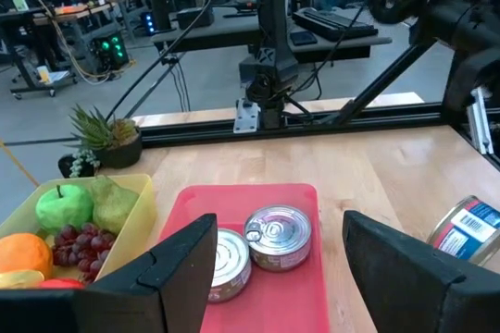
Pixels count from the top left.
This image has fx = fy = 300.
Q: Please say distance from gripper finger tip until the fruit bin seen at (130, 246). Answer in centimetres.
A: 32.7
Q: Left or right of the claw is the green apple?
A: left
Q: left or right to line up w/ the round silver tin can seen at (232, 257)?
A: left
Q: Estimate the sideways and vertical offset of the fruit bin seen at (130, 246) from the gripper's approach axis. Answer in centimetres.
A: left: 16.5, then down: 16.7
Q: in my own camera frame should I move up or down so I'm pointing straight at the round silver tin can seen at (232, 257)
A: down
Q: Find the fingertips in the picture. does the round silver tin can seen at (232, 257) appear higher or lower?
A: lower
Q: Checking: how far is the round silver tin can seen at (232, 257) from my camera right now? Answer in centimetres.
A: 35.0
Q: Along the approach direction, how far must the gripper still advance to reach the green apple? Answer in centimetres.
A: 28.2
